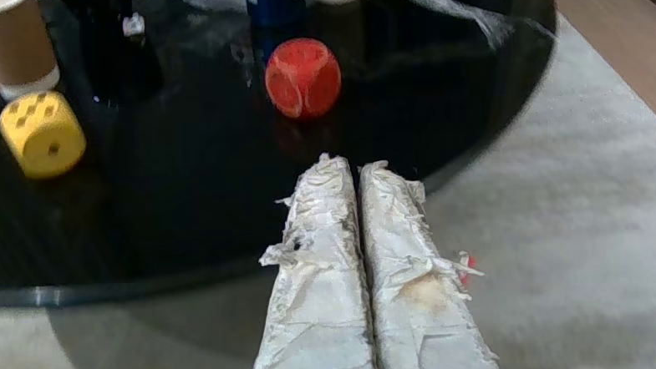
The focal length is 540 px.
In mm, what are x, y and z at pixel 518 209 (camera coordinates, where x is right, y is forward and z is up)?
(333, 960, -45)

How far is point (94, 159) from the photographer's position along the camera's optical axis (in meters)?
0.451

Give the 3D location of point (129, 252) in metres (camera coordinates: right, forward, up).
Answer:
(-0.141, 0.376, -0.049)

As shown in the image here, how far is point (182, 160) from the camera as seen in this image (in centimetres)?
44.6

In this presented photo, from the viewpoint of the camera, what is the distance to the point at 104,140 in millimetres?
470

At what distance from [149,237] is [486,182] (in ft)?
2.473

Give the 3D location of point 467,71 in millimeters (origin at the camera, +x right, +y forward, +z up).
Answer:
(132, 525, 107)

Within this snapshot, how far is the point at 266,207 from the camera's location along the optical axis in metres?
0.404

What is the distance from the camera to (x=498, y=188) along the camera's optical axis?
0.998m

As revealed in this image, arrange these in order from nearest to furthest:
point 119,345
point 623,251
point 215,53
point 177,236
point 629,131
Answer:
point 177,236, point 215,53, point 119,345, point 623,251, point 629,131

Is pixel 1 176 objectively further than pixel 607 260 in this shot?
No

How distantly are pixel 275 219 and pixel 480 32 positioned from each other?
1.058ft

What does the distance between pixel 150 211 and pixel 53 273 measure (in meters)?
0.080

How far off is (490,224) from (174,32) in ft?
2.007

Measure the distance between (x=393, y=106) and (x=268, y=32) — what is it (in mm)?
185

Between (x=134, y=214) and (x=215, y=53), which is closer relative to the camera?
(x=134, y=214)

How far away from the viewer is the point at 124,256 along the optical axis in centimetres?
37.4

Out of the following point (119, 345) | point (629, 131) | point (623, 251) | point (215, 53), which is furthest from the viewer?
point (629, 131)

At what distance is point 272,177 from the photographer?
1.407ft

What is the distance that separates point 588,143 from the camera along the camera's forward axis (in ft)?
3.554

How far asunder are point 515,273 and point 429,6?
1.552 ft

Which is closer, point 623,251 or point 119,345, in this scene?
point 119,345

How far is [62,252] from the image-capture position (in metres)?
0.377
